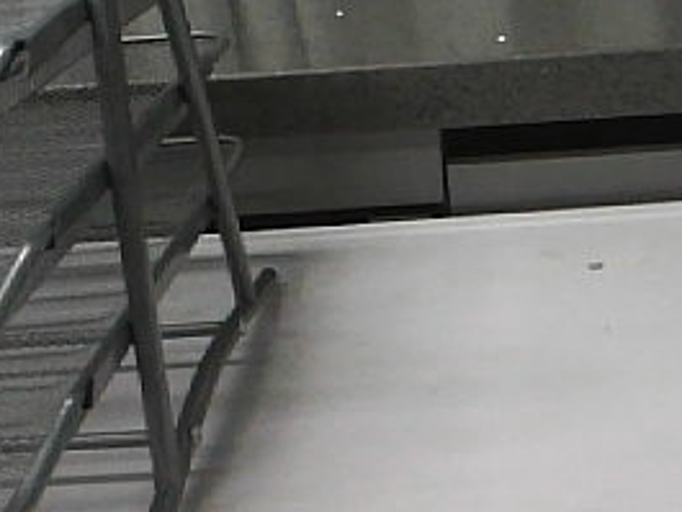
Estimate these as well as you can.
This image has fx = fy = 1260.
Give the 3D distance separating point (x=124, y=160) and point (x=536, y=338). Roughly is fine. 9 inches
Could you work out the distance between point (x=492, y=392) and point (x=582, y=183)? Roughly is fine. 9 inches
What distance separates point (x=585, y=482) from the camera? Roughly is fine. 19 inches
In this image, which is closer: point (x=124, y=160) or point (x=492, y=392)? point (x=124, y=160)
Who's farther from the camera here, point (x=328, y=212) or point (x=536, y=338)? point (x=328, y=212)
